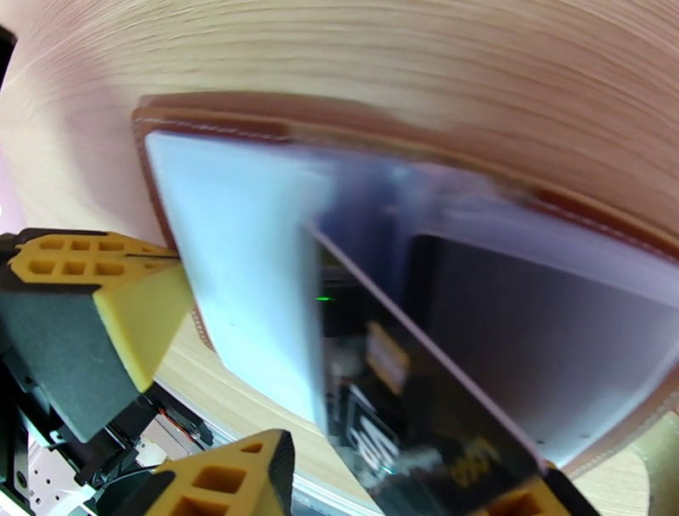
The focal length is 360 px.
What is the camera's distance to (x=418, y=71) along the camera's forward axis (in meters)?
0.05

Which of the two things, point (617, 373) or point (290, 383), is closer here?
point (617, 373)

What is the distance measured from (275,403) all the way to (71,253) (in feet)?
0.38

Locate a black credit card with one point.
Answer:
(399, 382)

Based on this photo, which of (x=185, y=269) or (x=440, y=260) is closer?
(x=440, y=260)

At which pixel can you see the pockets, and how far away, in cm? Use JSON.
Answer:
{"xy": [255, 255], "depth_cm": 8.1}

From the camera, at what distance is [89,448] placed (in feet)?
0.77

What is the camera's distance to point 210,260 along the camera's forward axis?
0.09 metres

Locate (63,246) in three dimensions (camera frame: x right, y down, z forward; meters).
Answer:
(-0.094, -0.007, 0.086)

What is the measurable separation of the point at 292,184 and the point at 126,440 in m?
0.37

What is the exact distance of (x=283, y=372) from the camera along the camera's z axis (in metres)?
0.11

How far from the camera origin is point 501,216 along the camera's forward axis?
0.05 metres

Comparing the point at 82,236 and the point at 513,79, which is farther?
the point at 82,236

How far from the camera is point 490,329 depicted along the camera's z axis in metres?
0.06

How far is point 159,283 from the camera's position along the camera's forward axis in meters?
0.09

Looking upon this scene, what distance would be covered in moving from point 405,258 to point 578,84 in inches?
1.68

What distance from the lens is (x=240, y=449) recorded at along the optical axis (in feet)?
0.24

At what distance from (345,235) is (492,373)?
0.04 m

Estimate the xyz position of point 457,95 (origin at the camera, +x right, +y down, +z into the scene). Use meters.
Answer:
(0.016, -0.026, 0.048)
